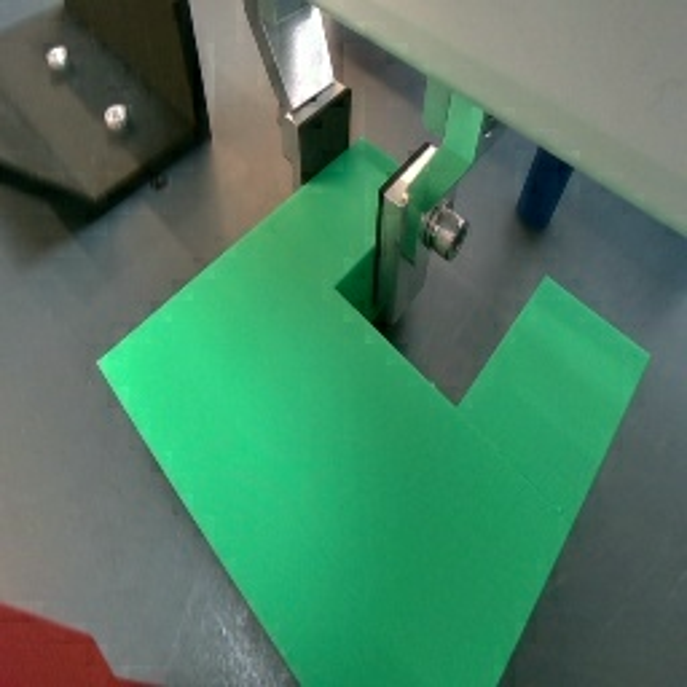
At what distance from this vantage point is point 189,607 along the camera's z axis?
0.111 meters

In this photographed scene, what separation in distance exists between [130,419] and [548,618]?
131 millimetres

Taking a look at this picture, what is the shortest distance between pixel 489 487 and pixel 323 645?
4.3 cm

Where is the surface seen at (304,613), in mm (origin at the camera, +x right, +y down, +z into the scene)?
(-6, 40, 82)

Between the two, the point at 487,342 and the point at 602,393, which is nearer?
the point at 602,393

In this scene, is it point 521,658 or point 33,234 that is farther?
point 33,234

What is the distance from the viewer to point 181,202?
176 millimetres

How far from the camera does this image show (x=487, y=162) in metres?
0.195

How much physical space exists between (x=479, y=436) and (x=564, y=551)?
0.165ft

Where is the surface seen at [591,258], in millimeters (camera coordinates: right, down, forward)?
(106, -26, 172)

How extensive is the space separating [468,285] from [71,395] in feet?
0.472

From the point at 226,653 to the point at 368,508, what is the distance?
51mm

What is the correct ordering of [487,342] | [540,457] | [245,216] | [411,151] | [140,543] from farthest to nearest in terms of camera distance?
[411,151] > [245,216] > [487,342] > [140,543] > [540,457]

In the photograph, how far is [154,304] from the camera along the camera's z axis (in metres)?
0.153

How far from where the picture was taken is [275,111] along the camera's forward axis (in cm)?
20.5

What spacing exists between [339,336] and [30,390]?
0.105 m

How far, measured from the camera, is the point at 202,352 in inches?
4.27

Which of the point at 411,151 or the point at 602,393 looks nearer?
the point at 602,393

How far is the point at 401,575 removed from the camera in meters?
0.084

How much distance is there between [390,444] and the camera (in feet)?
0.318

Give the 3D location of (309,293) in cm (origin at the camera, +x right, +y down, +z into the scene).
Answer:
(-0.7, -1.0, 11.6)

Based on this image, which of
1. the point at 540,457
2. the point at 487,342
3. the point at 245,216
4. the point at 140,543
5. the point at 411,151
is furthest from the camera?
the point at 411,151

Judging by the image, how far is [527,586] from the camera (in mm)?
83
